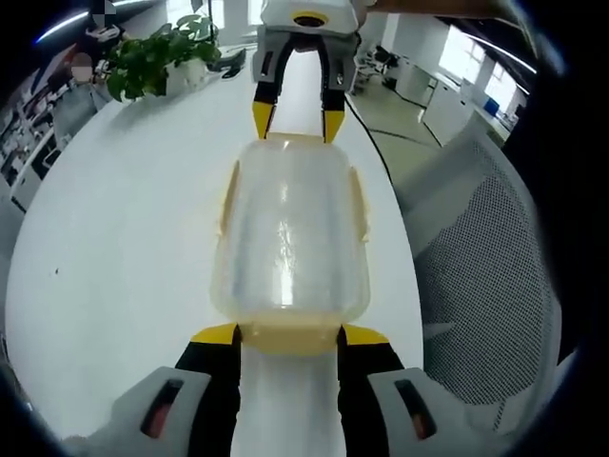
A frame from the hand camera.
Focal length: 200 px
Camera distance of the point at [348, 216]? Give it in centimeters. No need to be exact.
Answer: 19 cm
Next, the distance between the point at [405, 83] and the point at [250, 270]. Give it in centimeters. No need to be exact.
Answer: 367 cm
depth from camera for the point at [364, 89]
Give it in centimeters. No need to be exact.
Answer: 246 cm
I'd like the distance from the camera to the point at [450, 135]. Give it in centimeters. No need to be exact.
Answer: 170 cm
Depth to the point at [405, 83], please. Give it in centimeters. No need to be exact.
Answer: 225 cm
